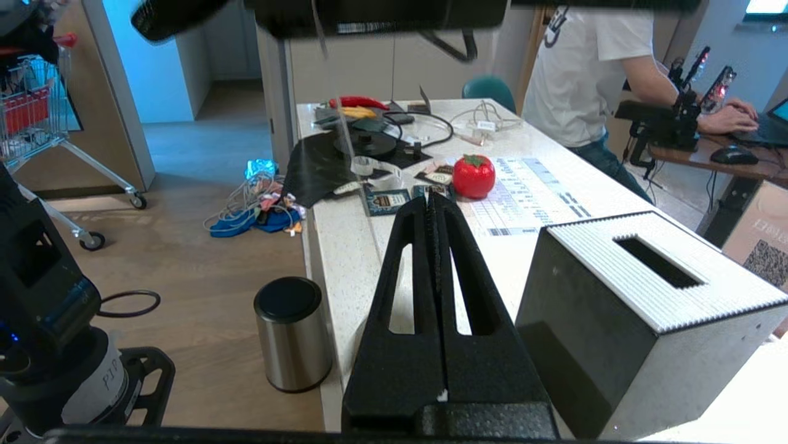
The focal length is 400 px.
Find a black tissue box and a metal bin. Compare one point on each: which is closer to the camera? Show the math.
Black tissue box: pixel (646, 309), depth ≈ 27.9 cm
Metal bin: pixel (292, 333), depth ≈ 118.5 cm
Compare the depths: 27.9 < 118.5
Closer: black tissue box
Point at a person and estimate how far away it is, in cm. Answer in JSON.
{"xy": [591, 73], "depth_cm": 123.7}
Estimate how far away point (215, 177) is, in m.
2.558
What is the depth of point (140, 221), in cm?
212.5
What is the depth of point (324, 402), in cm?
126.7
